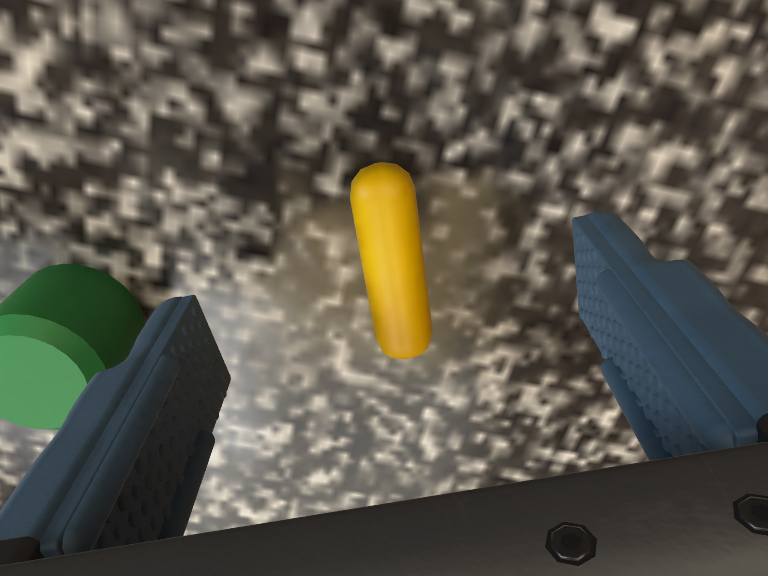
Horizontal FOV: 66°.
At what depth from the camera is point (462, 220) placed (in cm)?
17.7

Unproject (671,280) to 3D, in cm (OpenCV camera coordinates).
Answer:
(5.3, -0.1, 10.8)

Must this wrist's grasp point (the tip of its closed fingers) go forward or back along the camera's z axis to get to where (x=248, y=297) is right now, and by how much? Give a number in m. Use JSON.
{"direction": "forward", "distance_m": 0.035}

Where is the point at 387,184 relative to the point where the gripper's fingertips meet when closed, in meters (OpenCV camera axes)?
(0.000, -0.031, 0.001)

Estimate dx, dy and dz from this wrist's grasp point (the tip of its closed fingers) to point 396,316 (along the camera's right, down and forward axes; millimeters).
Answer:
(2, 4, 18)

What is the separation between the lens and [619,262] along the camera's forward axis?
0.391 feet

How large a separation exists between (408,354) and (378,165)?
5.7 centimetres

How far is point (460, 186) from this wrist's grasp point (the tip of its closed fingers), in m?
0.043

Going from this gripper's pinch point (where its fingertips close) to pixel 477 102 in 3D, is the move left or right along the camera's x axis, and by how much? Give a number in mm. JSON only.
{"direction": "right", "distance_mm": 24}

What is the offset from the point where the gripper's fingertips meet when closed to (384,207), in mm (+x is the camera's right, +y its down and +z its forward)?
(-1, -25, 2)

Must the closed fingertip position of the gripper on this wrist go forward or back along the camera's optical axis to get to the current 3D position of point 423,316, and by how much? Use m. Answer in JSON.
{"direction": "forward", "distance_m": 0.021}

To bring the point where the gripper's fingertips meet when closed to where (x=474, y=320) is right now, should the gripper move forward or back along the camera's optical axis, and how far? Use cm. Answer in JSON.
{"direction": "forward", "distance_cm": 4.0}

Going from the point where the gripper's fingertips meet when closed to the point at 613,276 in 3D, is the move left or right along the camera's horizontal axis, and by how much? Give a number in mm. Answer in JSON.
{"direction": "right", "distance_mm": 43}

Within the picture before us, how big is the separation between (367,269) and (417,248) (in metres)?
0.015

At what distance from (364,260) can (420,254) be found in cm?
1.6

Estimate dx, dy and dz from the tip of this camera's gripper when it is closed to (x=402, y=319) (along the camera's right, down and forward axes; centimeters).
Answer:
(0.4, 0.5, 1.9)

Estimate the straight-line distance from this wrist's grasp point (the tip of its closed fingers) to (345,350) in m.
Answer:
0.051

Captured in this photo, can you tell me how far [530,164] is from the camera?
0.554 ft

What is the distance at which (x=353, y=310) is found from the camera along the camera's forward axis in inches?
7.54

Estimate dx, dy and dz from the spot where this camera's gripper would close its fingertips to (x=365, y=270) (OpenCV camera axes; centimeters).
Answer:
(-0.7, -0.9, 1.5)
